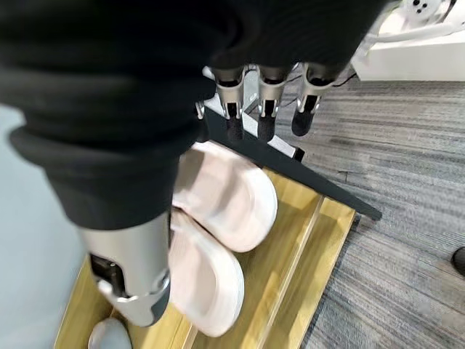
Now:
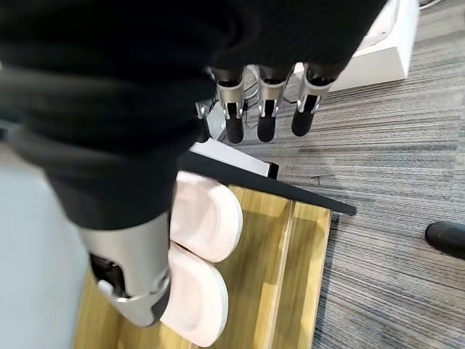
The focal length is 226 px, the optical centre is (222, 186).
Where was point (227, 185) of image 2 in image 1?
[262, 168]
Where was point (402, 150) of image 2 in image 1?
[449, 161]
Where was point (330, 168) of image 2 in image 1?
[362, 165]
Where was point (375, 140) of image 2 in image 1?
[421, 144]
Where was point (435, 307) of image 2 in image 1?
[442, 331]
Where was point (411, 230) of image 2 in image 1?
[438, 249]
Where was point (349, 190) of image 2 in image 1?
[379, 193]
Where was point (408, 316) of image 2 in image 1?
[410, 333]
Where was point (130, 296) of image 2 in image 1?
on the gripper
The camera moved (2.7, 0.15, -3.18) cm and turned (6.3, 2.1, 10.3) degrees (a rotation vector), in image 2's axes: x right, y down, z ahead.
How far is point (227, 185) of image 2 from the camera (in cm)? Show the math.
Same point in image 1: (262, 168)
Lens distortion: small
With the camera's turn undone = (262, 168) rotated by (-6.3, -2.1, -10.3) degrees = (252, 187)
Parallax in x = 252 − 227 = 25 px
Pixels from centre = 252 − 222 = 30 px
Depth = (focal length × move right − pixels from centre × move ahead) ÷ parallax = (226 × 2.7 − 30 × (-3.18)) ÷ 25 = (610.2 − (-95.4)) ÷ 25 = 705.6 ÷ 25 = 28.2 cm
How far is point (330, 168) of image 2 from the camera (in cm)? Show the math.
Same point in image 1: (362, 165)
Lens distortion: small
With the camera's turn undone = (362, 165) rotated by (-6.3, -2.1, -10.3) degrees = (346, 167)
Parallax in x = 346 − 330 = 16 px
Pixels from centre = 346 − 222 = 124 px
Depth = (focal length × move right − pixels from centre × move ahead) ÷ parallax = (226 × 2.7 − 124 × (-3.18)) ÷ 16 = (610.2 − (-394.32)) ÷ 16 = 1004.52 ÷ 16 = 62.8 cm
